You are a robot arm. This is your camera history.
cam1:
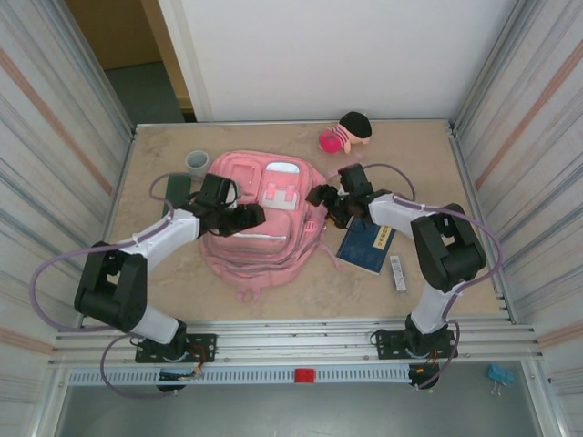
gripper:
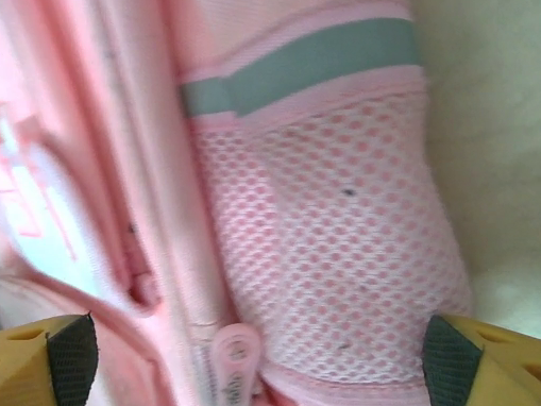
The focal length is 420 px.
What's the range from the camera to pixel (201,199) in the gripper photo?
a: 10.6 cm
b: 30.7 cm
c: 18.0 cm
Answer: a: 10.6 cm
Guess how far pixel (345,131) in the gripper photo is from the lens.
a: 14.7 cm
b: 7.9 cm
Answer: b: 7.9 cm
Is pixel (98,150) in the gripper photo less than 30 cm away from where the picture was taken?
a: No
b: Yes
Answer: b: Yes
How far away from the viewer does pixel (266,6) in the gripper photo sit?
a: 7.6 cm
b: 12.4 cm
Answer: a: 7.6 cm
